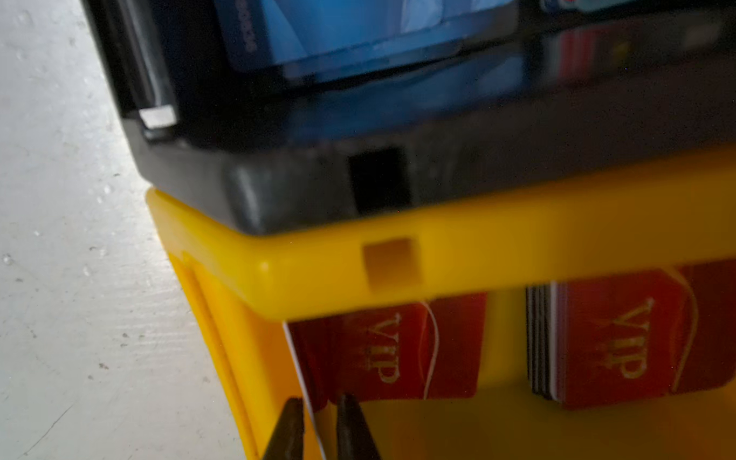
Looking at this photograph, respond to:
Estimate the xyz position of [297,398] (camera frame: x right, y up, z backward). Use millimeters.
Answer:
(-18, -39, -91)

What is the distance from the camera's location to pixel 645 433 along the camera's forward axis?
13.5 centimetres

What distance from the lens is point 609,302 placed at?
123mm

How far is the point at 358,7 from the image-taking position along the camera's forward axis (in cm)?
8.4

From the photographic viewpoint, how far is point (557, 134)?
4.1 cm

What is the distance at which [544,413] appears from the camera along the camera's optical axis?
142mm

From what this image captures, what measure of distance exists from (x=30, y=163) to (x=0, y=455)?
0.15 meters

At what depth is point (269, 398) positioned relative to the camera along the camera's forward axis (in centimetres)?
9.8

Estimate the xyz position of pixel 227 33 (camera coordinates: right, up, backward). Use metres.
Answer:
(-0.035, 0.046, -0.084)

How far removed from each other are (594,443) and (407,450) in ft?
0.20

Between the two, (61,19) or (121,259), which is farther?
(121,259)

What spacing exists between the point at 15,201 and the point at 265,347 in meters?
0.11

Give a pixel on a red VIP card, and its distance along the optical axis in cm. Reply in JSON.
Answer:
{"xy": [389, 352], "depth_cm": 13.5}

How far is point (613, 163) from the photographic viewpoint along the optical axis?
0.04 m

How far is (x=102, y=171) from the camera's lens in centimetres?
11.3

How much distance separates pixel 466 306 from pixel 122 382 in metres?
0.15

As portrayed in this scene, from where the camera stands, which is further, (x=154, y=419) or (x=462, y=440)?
(x=154, y=419)

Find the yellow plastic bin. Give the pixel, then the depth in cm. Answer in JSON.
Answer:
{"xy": [495, 256], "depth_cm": 4.4}

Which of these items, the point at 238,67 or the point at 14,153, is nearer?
the point at 238,67
